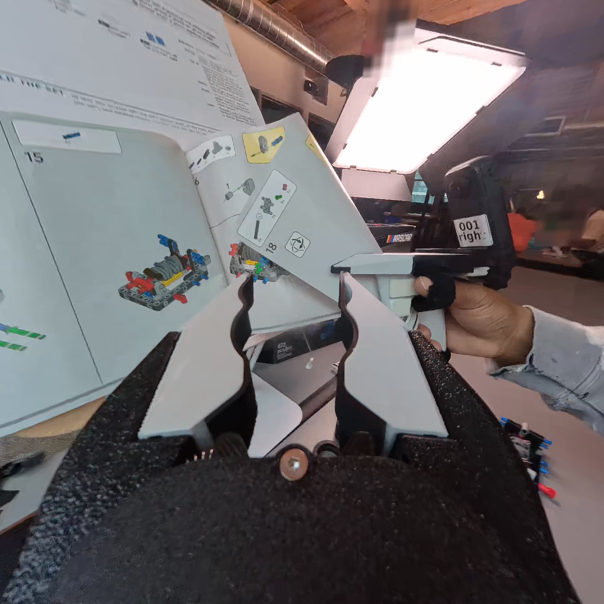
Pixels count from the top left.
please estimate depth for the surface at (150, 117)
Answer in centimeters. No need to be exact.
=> about 24 centimeters
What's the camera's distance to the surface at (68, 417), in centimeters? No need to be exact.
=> about 18 centimeters
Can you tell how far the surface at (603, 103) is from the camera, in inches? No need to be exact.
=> about 157 inches
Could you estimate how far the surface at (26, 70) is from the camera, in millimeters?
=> about 184 millimeters
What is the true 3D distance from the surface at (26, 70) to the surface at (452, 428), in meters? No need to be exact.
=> about 0.33 meters
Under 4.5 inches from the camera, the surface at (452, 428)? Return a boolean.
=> true
